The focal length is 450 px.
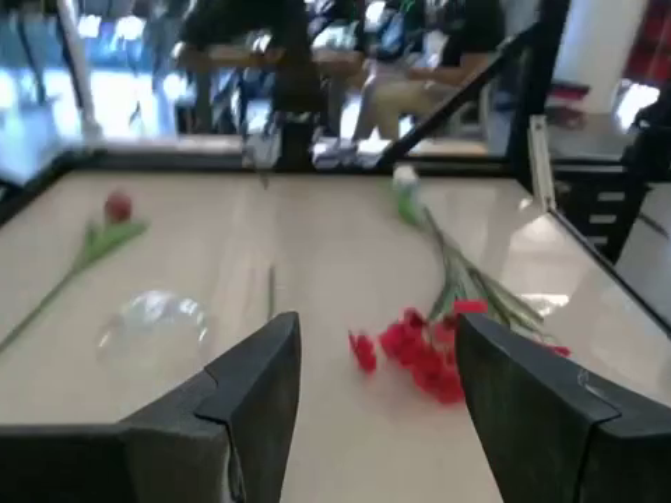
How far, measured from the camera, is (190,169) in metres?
0.719

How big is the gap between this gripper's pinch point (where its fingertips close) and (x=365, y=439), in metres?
0.245

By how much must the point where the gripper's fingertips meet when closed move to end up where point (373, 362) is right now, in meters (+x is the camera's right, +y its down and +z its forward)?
(0.022, 0.073, 0.270)

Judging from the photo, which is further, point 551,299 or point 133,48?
point 133,48

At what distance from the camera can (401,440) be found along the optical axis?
0.325 metres

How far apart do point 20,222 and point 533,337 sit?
0.612 m

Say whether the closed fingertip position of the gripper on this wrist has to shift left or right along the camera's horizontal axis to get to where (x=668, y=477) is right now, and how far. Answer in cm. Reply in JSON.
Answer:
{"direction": "right", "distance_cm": 2.4}

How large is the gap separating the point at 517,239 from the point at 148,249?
458 millimetres

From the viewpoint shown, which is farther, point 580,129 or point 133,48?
point 580,129

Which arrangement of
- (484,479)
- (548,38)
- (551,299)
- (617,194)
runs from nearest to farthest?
(484,479) < (551,299) < (548,38) < (617,194)

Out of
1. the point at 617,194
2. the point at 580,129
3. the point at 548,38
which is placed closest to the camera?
the point at 548,38

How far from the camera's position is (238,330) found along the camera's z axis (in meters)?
0.419

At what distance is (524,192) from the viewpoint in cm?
71.6

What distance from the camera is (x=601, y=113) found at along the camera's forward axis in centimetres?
387.0

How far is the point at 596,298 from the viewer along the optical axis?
0.480 meters

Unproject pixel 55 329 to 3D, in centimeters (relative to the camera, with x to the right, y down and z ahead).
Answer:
(-25.4, 7.0, 40.7)

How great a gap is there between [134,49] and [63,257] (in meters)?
3.344

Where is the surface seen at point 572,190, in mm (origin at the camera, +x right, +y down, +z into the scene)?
(405, -104, 771)

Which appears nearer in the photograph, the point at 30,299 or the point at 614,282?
the point at 30,299

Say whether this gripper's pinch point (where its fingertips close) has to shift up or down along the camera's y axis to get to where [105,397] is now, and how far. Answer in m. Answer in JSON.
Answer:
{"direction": "down", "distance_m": 0.093}

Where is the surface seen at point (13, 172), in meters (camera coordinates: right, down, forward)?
(-0.453, -0.111, 0.631)

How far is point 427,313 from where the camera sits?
0.450 m

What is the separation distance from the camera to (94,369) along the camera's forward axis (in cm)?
36.9

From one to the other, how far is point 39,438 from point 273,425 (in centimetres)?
4.9

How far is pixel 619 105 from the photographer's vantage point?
12.548 ft

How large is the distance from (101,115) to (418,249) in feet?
11.552

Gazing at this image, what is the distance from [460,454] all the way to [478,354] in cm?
26.5
